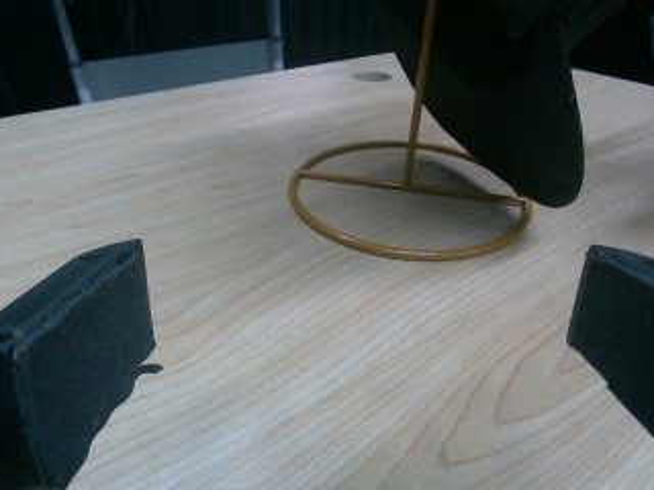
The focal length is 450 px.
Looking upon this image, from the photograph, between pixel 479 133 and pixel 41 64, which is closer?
pixel 479 133

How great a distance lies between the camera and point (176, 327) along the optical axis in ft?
0.653

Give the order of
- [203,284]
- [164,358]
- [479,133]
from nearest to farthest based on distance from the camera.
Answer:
[164,358], [203,284], [479,133]

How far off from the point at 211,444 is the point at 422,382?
0.082 metres

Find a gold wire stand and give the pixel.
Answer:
[409, 201]

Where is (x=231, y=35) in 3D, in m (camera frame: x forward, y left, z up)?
(2.041, 0.440, 0.970)

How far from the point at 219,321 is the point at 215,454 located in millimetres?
64

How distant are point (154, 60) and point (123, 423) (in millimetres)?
1751

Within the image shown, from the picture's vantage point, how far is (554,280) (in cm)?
22.9

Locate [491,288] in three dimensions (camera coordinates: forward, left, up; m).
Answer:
(0.223, -0.082, -0.022)

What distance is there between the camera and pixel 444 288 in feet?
0.731

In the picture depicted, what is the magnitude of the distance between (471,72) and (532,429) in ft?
0.612

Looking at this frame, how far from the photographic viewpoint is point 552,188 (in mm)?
224

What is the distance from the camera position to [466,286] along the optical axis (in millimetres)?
224

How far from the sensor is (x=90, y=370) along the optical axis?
7.1 centimetres

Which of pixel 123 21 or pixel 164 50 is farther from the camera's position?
pixel 164 50

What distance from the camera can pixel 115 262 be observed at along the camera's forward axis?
3.22 inches

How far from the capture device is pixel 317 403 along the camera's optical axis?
16.8 cm
